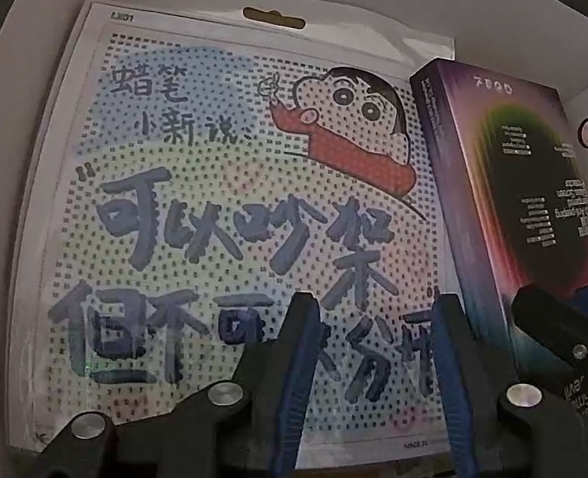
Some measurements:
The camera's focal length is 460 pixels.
Need the closer of the surface at (59,111) and the surface at (403,160) to the camera.
Answer:
The surface at (59,111).
For the surface at (250,129) and the surface at (146,401), which is farther from the camera?
Answer:
The surface at (250,129).
In this picture, how far from the camera is the surface at (443,464), in mm?
Answer:
165 millimeters.
So how far away from us is the surface at (187,82) in this picture, in mm?
Answer:
167 millimeters.
What's the camera's distance to the surface at (168,263), in mm?
Answer:
150 millimeters.
In the actual world, the surface at (403,160) is how far from the surface at (187,82), in mm?
Answer:
92 millimeters.
From the surface at (250,129), how far is the surface at (168,263), in mm?
Answer:
57 millimeters.
